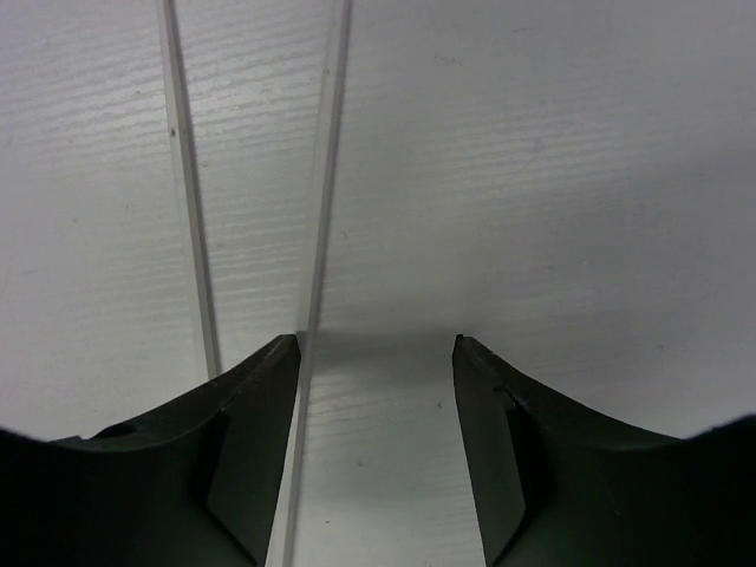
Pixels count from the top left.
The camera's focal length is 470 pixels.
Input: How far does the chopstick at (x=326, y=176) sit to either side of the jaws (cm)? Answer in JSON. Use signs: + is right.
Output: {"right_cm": -1.5}
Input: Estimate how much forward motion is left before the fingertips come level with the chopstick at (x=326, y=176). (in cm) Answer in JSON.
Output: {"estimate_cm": 3.6}
